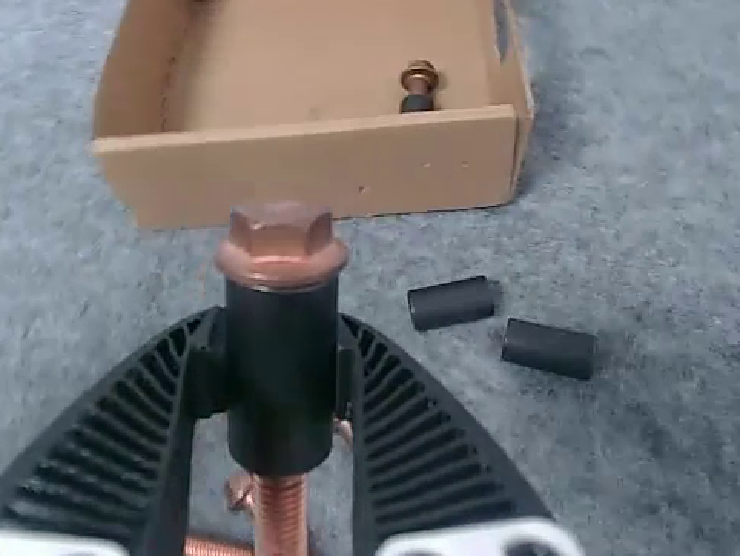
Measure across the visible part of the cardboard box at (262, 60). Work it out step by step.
Physical span ≈ 20.0 cm
Opposite edges: (101, 79), (513, 31)
Span in the image = √((513 - 101)² + (79 - 31)²) = 415 px
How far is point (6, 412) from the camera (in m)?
0.316
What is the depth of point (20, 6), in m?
0.491
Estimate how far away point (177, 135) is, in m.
0.303
